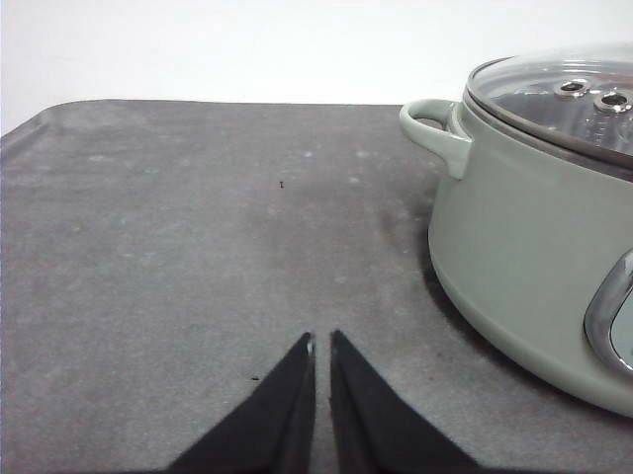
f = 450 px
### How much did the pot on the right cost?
I can't tell what the pot cost from this photo.

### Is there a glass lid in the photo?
Yes, there is a glass lid at the upper right.

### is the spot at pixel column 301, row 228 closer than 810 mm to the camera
yes

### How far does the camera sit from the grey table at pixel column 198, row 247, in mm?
The camera is 369 mm from the grey table at pixel column 198, row 247.

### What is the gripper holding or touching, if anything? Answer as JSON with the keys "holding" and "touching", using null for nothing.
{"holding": null, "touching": null}

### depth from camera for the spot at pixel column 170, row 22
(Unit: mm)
Depth: 638 mm.

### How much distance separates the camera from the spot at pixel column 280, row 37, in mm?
Looks like 658 mm.

